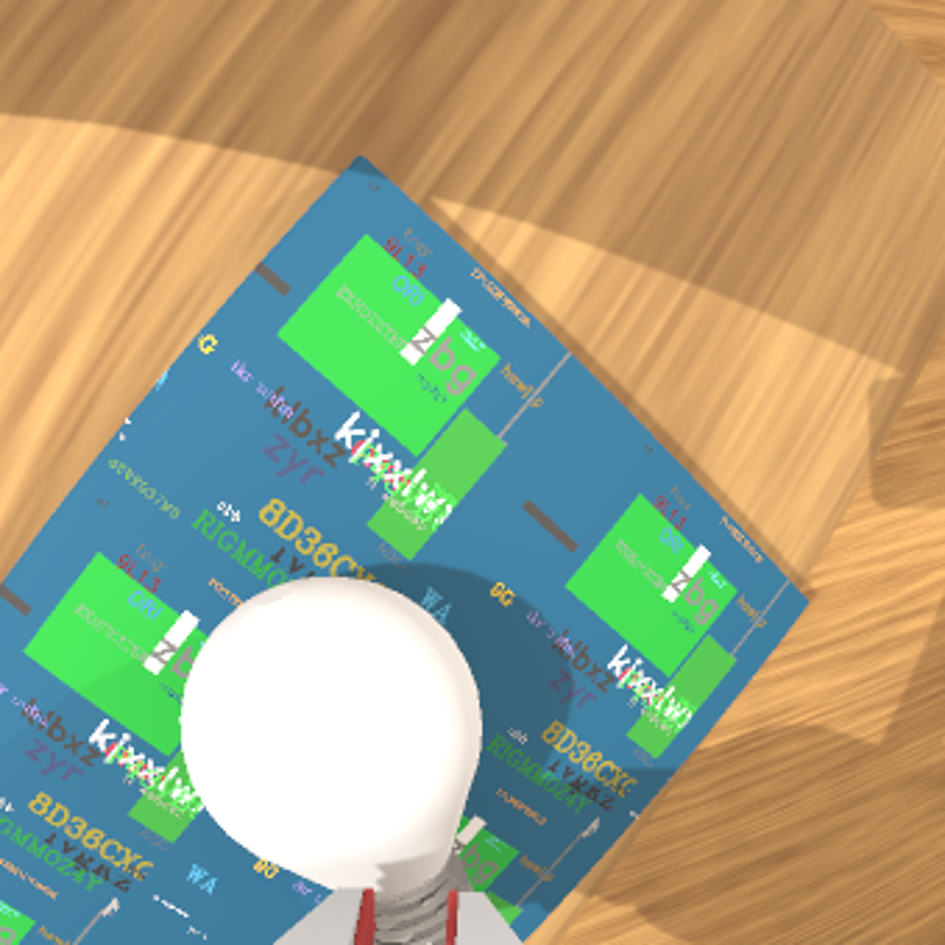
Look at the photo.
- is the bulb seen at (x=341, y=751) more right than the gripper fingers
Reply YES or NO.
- NO
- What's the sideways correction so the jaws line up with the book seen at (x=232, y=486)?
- left: 4.0 centimetres
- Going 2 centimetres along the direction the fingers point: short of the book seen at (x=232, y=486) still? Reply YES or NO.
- YES
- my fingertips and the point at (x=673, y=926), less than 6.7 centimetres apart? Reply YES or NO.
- NO
